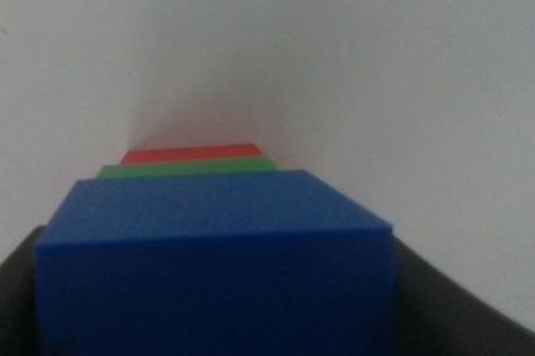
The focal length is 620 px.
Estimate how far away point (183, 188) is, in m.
0.145
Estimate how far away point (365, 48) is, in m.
0.241
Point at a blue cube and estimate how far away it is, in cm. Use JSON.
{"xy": [205, 265], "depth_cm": 10.2}
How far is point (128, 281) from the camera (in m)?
0.101
